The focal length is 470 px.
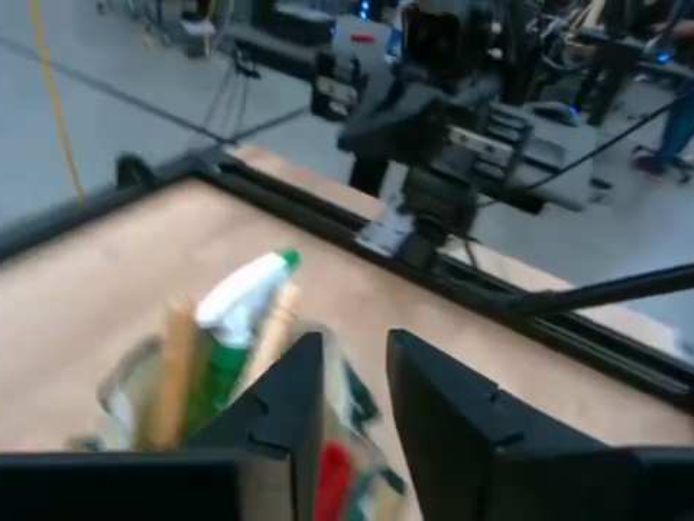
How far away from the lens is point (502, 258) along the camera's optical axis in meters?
0.740

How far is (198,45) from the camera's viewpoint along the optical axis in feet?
14.266

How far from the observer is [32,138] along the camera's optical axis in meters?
2.341

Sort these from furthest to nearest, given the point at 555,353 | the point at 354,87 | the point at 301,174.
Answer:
the point at 301,174
the point at 555,353
the point at 354,87

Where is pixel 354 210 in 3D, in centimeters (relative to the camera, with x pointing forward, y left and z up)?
(75.1, -1.1, 7.9)

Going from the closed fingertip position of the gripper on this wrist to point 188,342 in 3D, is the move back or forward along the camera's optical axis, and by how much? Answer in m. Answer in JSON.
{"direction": "forward", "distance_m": 0.146}

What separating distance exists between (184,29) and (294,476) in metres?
5.060

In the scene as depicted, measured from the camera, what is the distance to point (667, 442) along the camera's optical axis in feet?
1.704

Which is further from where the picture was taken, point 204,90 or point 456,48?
point 204,90

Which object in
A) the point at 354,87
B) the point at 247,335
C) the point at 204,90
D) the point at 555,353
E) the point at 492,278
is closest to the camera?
the point at 247,335

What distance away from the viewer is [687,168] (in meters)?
4.046

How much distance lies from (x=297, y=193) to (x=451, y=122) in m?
0.399

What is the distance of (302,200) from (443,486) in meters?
0.654

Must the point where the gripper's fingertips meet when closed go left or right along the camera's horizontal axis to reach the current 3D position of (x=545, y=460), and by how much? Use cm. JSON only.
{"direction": "right", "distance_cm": 1.9}

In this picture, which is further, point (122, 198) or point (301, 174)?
point (301, 174)

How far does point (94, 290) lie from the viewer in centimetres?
47.4

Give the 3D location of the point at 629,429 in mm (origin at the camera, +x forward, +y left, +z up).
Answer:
(520, -300, -180)

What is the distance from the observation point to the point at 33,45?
3.411m

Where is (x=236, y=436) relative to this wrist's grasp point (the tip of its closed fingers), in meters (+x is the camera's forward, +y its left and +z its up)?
(-0.050, 0.015, -0.003)

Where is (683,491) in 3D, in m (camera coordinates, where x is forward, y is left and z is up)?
(0.038, -0.026, -0.018)

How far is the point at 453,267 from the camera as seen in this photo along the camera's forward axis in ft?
2.134

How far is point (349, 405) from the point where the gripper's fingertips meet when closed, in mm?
176

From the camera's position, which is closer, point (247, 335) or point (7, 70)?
point (247, 335)

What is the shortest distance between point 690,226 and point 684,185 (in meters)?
0.913

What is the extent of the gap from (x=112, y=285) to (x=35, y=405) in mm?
158

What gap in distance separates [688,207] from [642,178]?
1.327ft

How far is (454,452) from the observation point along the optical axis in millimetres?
69
